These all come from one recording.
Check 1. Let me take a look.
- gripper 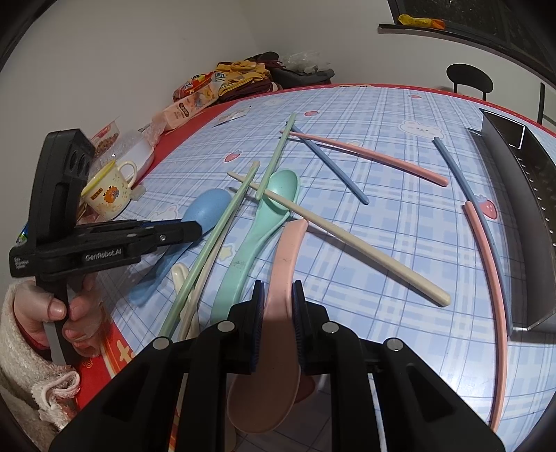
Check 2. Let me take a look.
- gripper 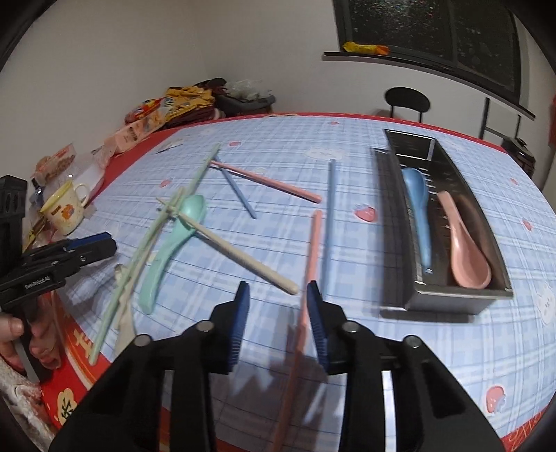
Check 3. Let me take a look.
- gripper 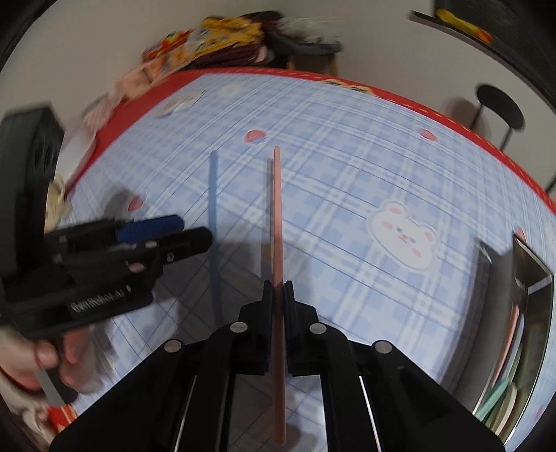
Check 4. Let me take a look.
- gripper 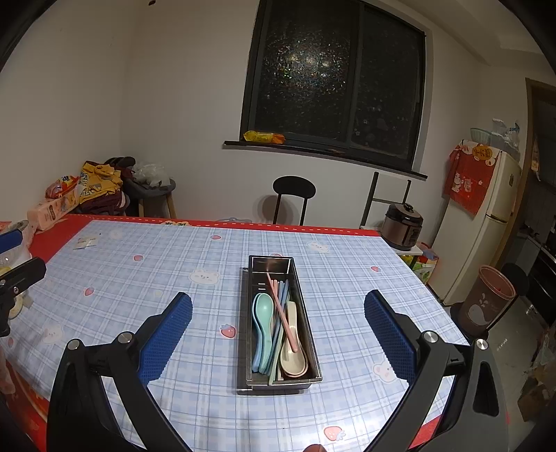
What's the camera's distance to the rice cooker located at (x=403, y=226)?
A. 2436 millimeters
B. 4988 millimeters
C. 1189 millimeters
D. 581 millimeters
C.
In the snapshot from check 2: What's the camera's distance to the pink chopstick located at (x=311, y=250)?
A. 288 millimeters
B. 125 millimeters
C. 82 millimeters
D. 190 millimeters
D.
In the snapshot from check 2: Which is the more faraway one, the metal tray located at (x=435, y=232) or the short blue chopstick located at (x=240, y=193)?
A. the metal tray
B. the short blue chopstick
B.
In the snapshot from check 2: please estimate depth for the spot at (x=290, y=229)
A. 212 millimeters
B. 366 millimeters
A.
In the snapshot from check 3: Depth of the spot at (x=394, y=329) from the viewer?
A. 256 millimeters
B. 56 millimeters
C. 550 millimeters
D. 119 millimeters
D.
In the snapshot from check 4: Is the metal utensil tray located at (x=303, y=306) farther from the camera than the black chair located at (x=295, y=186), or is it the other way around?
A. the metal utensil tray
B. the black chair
B.
